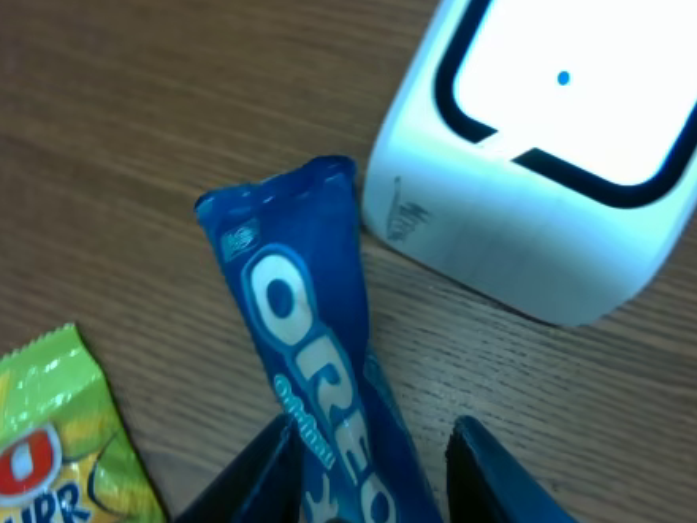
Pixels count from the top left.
range to the blue Oreo packet from gripper tips: 8.8 centimeters
